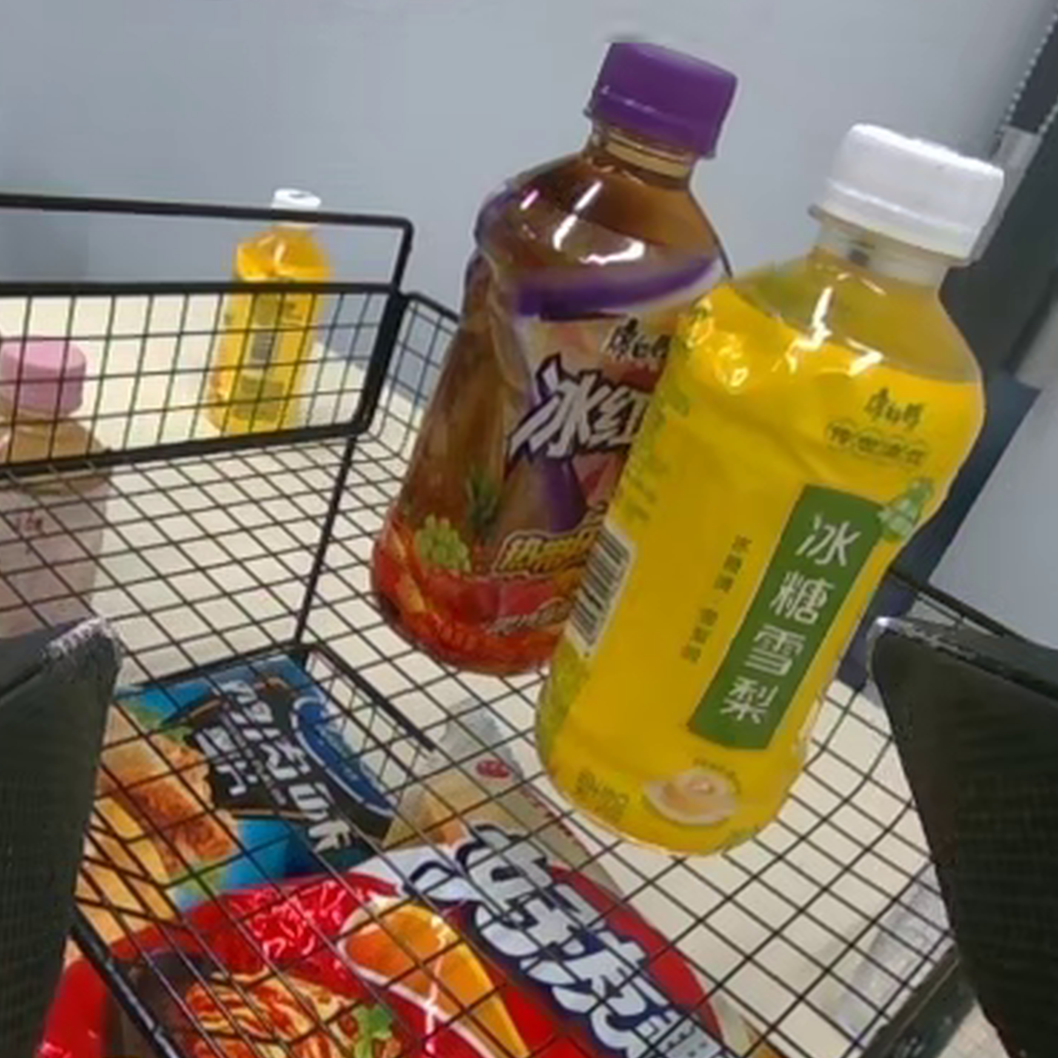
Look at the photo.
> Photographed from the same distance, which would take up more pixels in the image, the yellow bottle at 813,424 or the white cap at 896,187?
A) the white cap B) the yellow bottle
B
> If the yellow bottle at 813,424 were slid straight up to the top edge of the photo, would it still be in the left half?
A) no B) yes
A
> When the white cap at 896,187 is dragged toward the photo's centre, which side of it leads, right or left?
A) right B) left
B
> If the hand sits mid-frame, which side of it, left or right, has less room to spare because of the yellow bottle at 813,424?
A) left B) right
B
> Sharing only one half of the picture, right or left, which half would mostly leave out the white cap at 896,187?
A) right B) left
B
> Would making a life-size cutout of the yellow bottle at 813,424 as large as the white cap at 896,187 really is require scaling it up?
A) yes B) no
B
